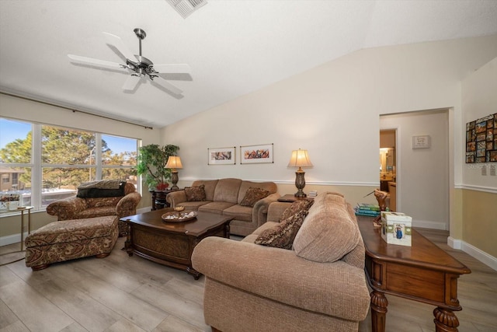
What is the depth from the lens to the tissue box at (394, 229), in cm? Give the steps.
Opposite edges: (396, 212), (396, 245)
Physical size parallel to the image plane ≈ 22.4 cm
Size in pixels = 245 - 212 = 33 px
Focal length ≈ 180 px
Depth = focal length × physical size / size in pixels = 180 × 22.4 / 33 = 122.2 cm
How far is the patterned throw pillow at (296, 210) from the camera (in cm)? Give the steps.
Opposite edges: (282, 214), (313, 200)
Physical size parallel to the image plane ≈ 34.7 cm
Size in pixels = √((313 - 282)² + (214 - 200)²) = 34 px
Depth = focal length × physical size / size in pixels = 180 × 34.7 / 34 = 183.7 cm
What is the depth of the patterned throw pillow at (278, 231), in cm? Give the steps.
Opposite edges: (254, 242), (308, 213)
Physical size parallel to the image plane ≈ 42.1 cm
Size in pixels = √((308 - 254)² + (242 - 213)²) = 61 px
Depth = focal length × physical size / size in pixels = 180 × 42.1 / 61 = 124.2 cm
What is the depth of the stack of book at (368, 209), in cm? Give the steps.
Opposite edges: (354, 208), (379, 211)
Physical size parallel to the image plane ≈ 26.2 cm
Size in pixels = √((379 - 354)² + (211 - 208)²) = 25 px
Depth = focal length × physical size / size in pixels = 180 × 26.2 / 25 = 188.6 cm
